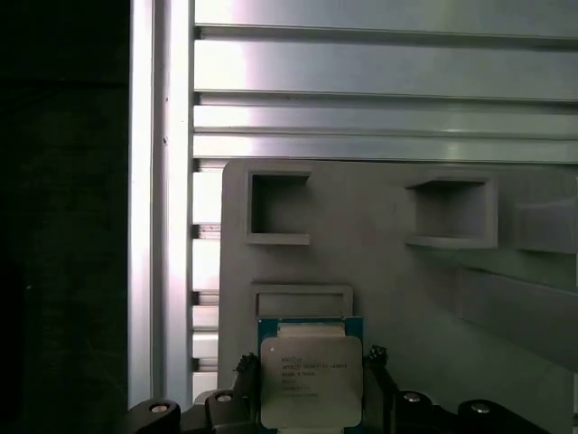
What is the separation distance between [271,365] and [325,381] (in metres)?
0.024

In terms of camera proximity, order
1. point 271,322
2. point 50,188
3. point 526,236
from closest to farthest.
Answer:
point 271,322 < point 526,236 < point 50,188

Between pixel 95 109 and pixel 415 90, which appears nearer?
pixel 415 90

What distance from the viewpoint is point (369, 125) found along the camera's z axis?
219 millimetres

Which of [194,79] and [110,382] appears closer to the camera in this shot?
[194,79]

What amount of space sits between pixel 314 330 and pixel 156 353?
113mm

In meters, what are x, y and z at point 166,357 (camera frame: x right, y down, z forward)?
(-0.073, 0.082, 0.215)

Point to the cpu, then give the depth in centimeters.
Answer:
(309,381), 14.9 centimeters

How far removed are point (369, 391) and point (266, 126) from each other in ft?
0.502

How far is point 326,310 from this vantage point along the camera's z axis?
19.9cm

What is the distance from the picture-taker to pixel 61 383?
3.270 feet

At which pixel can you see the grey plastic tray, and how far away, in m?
(380, 270), 0.213 m

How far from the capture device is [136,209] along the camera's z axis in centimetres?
21.1

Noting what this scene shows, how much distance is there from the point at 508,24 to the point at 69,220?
108.7cm

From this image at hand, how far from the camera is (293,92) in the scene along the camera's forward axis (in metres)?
0.217

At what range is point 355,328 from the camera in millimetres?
156

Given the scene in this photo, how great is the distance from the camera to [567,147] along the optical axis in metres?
0.225

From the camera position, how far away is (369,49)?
21.8cm

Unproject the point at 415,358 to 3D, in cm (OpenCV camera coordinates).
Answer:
(7.7, 8.2, 21.4)
